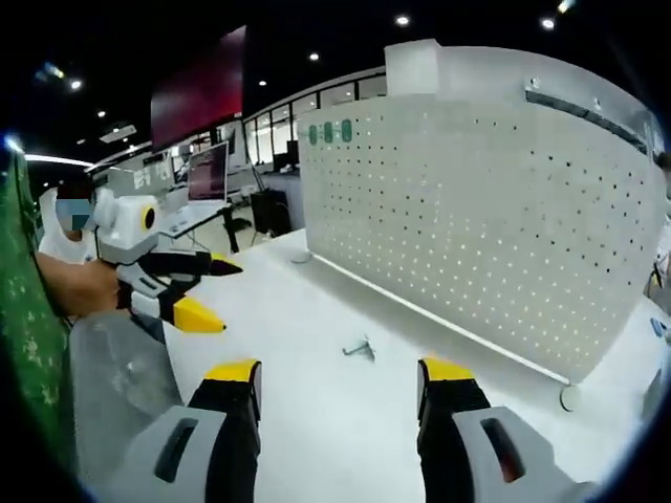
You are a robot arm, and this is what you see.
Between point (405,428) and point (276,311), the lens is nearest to point (405,428).
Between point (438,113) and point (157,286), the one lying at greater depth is point (438,113).
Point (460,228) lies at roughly 0.280 m from the camera.
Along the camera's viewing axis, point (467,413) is 0.050 m out.
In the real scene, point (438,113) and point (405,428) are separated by 0.410 m, point to point.
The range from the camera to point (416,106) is 0.249 m.
